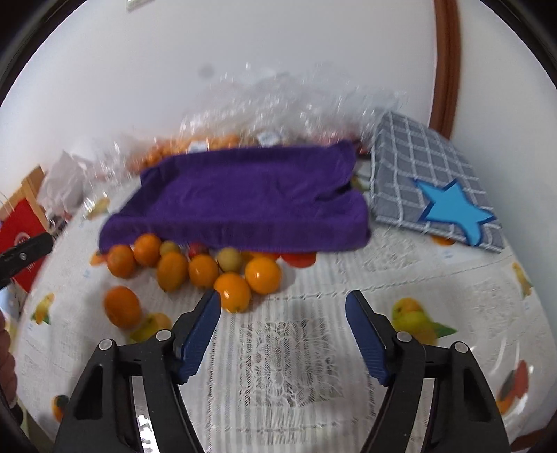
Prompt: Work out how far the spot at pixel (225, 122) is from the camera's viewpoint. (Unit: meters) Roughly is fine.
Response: Roughly 0.43 m from the viewpoint.

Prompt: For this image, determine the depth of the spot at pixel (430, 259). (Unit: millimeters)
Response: Its depth is about 213 mm.

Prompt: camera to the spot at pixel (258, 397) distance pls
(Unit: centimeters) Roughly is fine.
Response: About 13 cm.

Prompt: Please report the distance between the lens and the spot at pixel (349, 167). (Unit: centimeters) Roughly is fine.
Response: Depth: 30 cm.

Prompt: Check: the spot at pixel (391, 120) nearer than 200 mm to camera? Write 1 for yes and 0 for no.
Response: 0

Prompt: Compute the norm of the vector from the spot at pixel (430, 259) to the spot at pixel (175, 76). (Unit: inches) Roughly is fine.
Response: Around 25 in.

